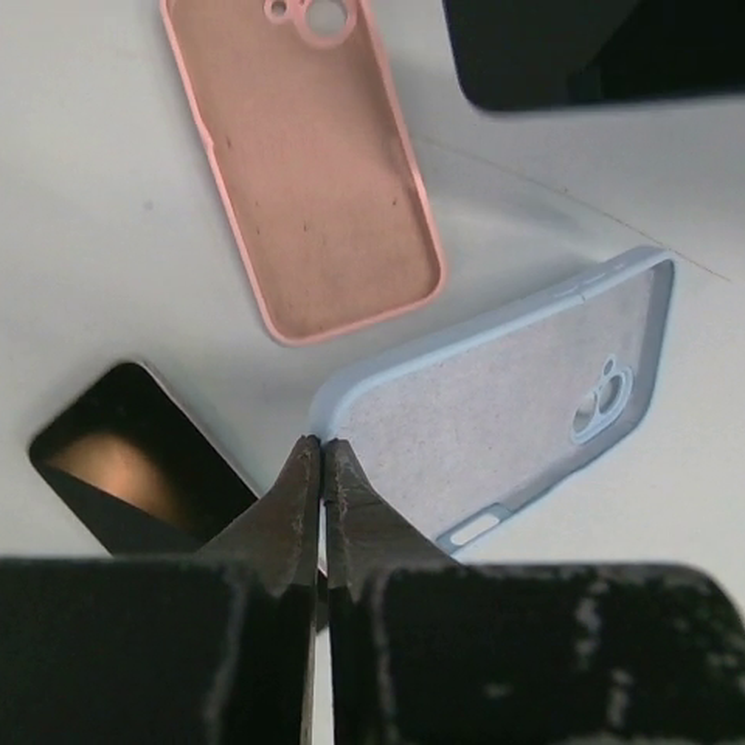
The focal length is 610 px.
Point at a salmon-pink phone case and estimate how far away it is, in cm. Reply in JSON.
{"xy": [320, 171], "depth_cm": 23.9}
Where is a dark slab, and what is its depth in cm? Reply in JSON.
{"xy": [638, 47], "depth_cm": 14.3}
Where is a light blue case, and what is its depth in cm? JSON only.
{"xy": [514, 404], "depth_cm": 20.2}
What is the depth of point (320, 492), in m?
0.11
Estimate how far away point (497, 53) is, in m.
0.16
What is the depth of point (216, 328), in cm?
25.4
